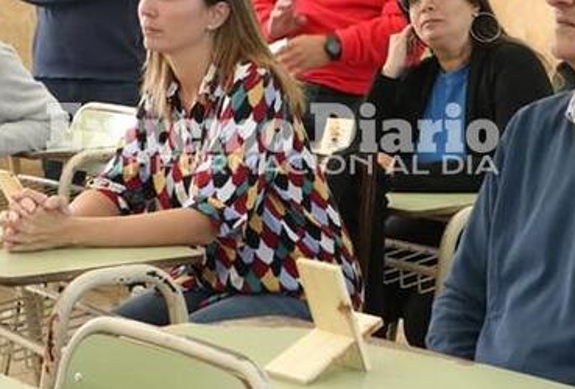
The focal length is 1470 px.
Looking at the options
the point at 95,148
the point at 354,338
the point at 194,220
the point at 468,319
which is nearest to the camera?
the point at 354,338

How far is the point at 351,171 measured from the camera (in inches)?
141

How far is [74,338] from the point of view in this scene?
2.02 m

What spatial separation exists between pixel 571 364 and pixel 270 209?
40.5 inches

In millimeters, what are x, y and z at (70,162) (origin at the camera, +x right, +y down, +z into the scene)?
(-584, -86, 3969)

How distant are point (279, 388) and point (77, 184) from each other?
296cm

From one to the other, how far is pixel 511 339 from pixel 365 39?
2468 millimetres

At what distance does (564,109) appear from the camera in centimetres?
222

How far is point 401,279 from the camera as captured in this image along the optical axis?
378 centimetres

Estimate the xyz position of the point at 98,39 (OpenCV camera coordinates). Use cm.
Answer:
(-70, -58, 546)

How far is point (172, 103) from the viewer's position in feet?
10.3

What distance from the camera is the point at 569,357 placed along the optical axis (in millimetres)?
2072

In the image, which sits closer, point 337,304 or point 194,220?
point 337,304

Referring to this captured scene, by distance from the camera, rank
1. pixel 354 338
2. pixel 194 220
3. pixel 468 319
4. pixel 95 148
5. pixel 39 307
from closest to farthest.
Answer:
pixel 354 338 < pixel 468 319 < pixel 194 220 < pixel 39 307 < pixel 95 148

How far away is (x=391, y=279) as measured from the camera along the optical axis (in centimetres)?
385

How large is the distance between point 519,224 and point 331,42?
2355mm

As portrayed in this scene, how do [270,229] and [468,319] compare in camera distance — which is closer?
[468,319]

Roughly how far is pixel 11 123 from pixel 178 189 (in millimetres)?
1024

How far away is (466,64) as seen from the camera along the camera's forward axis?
3848 millimetres

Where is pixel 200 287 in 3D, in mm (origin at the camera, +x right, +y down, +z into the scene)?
(-181, 192, 3065)

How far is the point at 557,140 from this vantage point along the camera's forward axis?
220 centimetres

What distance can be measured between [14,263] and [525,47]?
1633mm

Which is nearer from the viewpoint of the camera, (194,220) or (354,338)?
(354,338)
